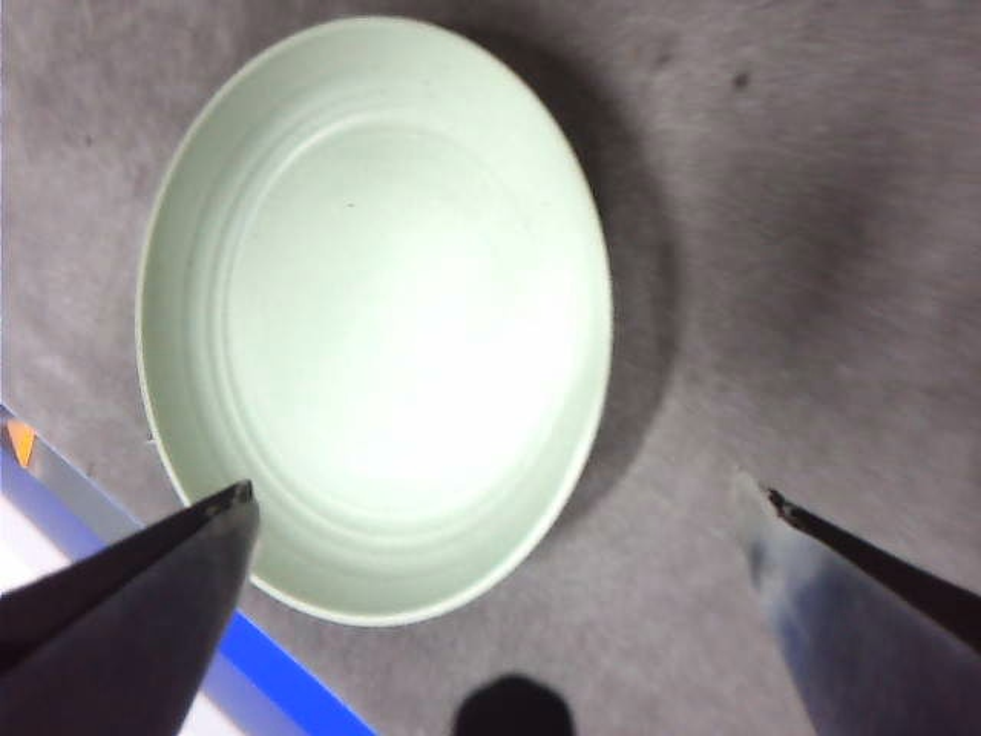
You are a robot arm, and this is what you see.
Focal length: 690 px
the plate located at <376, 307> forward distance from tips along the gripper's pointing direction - 0.122 m
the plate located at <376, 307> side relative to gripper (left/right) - Left
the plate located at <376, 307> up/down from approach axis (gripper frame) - Up: 0.003 m
